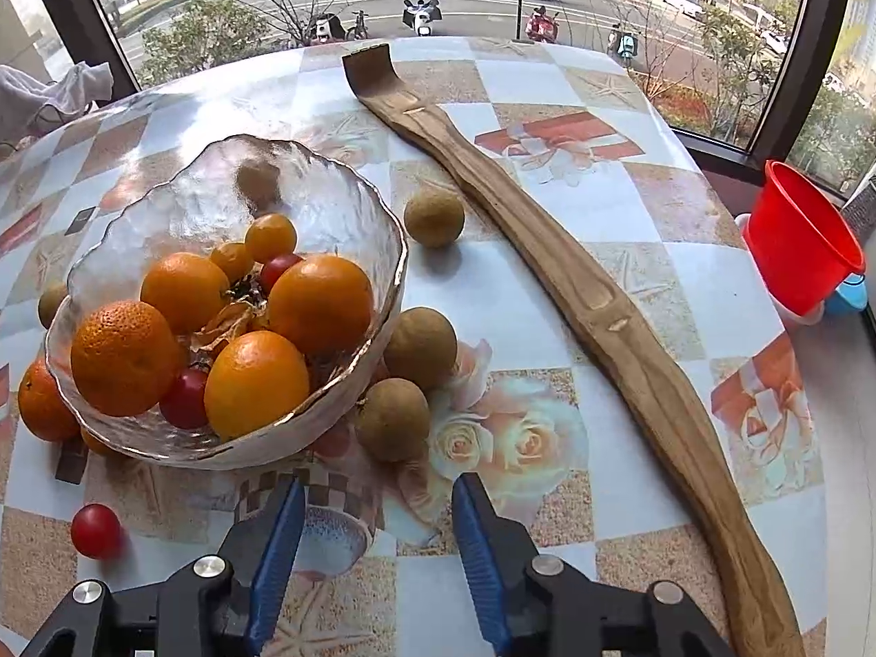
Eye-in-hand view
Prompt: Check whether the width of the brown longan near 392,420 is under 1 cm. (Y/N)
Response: N.

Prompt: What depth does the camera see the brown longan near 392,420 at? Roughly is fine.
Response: It's 12 cm away.

